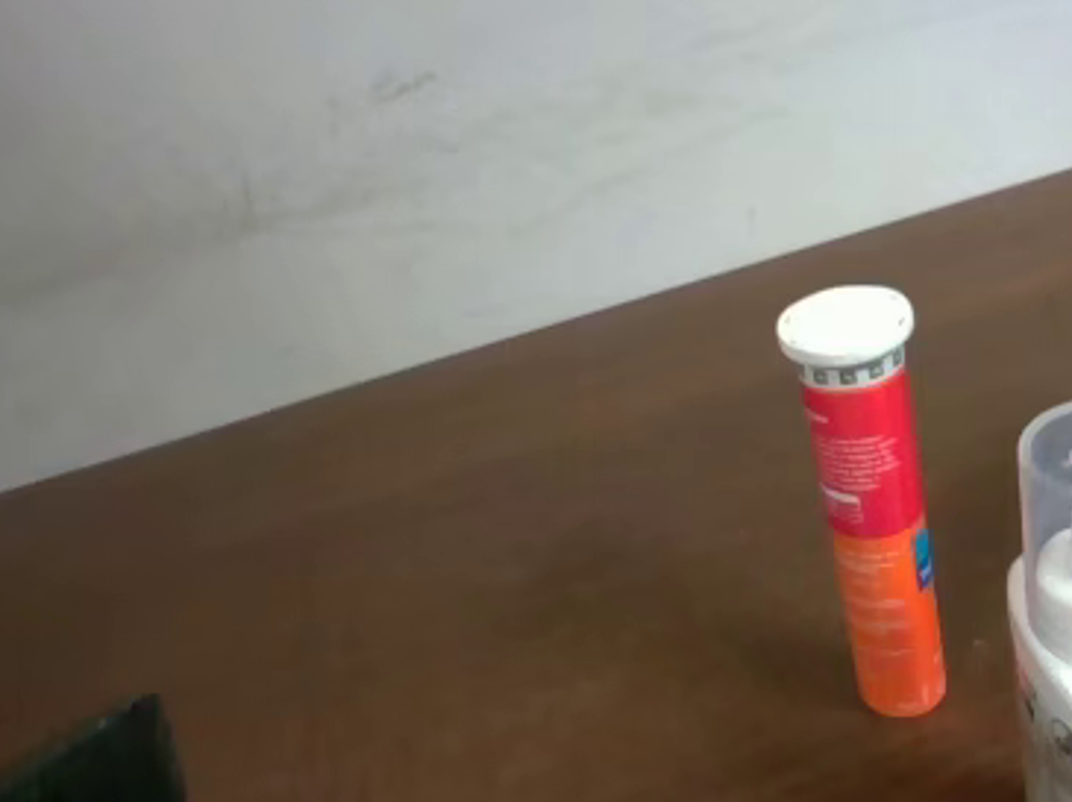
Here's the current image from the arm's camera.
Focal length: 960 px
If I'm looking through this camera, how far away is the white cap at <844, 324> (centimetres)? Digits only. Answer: 24.0
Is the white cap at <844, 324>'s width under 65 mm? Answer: Yep.
